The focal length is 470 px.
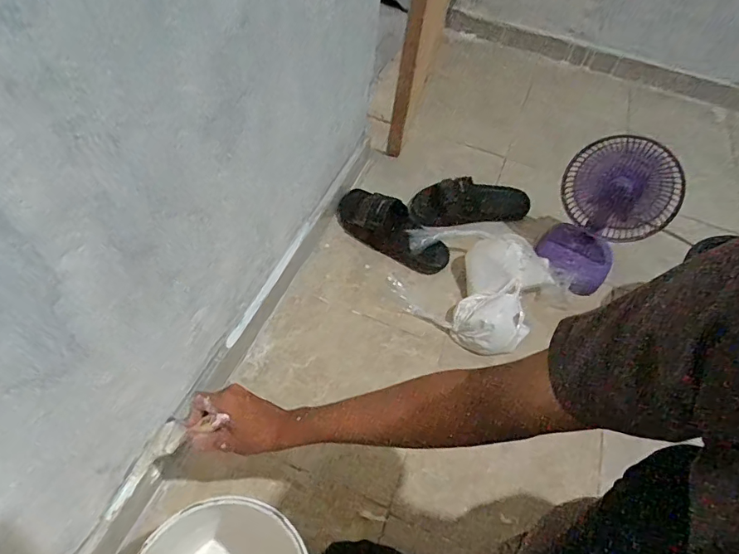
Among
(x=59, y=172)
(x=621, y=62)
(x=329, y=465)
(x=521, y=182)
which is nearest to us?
(x=59, y=172)

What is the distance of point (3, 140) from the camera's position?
30.1 centimetres

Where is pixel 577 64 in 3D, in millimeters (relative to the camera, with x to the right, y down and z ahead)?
(638, -652, 1454)

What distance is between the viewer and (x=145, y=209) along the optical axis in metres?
0.45

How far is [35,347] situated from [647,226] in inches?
37.01

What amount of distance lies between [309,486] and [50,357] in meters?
0.42

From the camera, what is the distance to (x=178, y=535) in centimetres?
62.1

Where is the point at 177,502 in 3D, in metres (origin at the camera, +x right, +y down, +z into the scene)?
(-0.273, 0.320, 0.673)

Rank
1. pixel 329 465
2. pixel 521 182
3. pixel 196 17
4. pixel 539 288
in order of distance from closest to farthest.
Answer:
pixel 196 17, pixel 329 465, pixel 539 288, pixel 521 182

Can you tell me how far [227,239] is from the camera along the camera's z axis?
2.088 ft

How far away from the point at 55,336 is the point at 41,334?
1.6cm

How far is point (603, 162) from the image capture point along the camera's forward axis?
0.87 m

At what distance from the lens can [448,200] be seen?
3.362 ft

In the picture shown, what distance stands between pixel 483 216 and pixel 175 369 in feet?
2.35

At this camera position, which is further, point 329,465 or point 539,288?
point 539,288

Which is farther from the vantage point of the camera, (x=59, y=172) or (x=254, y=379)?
(x=254, y=379)

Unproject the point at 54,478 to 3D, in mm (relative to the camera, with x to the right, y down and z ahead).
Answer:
(-319, 204, 481)

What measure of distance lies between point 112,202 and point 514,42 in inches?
66.06

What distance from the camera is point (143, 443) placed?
2.024 ft

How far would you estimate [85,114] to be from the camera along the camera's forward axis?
353mm

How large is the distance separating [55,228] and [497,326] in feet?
2.21

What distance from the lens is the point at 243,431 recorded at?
1.830 ft

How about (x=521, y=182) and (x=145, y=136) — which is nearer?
(x=145, y=136)
